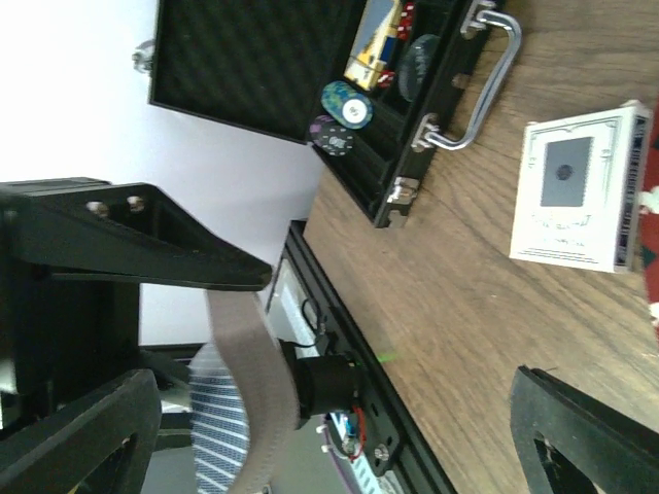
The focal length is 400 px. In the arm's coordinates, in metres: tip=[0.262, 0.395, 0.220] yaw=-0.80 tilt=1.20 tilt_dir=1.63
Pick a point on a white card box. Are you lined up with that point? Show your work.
White card box: pixel (582, 185)
Going straight down, the gripper lands: right of the image
Offset right in the image ≈ -0.038 m
Offset up in the image ≈ 0.097 m
Image right, in the arm's axes = (cos(yaw), sin(yaw)) = (cos(-0.80), sin(-0.80)) = (0.697, -0.717)
Image up, in the arm's axes = (-sin(yaw), cos(yaw)) = (0.717, 0.697)
Move = offset right × image right + offset up × image up = -0.038 × (0.697, -0.717) + 0.097 × (0.717, 0.697) = (0.043, 0.095) m
New position = tip + move = (0.262, 0.395) + (0.043, 0.095) = (0.305, 0.490) m
Distance to move = √(0.043² + 0.095²) = 0.104 m
Lined up (within 0.02 m)? 0.104 ≥ 0.02, so no
